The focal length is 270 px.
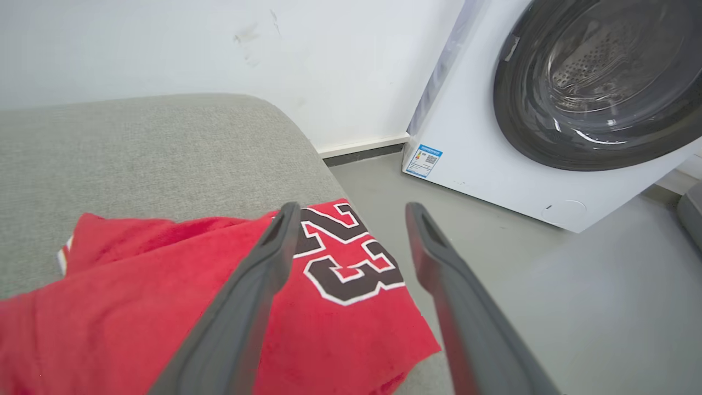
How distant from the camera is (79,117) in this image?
0.810 feet

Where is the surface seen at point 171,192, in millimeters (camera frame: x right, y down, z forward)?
(-144, -2, 214)

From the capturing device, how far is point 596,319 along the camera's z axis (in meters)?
0.675

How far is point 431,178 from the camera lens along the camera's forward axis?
857 mm

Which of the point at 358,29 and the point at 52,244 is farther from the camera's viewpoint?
the point at 358,29

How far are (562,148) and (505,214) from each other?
12.24 inches

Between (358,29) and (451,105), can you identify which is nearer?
(358,29)

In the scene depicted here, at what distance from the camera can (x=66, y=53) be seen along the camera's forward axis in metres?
0.342

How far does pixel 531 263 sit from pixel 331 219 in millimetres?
799

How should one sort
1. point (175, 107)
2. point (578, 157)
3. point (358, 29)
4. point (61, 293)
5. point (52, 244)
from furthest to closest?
1. point (578, 157)
2. point (358, 29)
3. point (175, 107)
4. point (52, 244)
5. point (61, 293)

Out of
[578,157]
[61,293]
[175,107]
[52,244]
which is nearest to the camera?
[61,293]

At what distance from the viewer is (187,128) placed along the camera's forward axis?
10.76 inches

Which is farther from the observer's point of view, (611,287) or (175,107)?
(611,287)

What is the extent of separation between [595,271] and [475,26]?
31.91 inches

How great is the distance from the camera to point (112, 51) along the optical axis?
1.202 feet

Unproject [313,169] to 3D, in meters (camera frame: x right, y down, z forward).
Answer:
(-0.039, -0.027, 0.287)

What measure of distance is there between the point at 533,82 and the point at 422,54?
9.92 inches

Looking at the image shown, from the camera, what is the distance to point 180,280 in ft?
0.462

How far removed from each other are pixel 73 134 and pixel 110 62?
22.4cm

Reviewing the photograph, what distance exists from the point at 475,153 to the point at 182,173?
28.68 inches

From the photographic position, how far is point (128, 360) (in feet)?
0.365

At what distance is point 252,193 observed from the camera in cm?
23.7

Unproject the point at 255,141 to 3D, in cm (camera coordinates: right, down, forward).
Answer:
(-10.2, -5.8, 28.9)
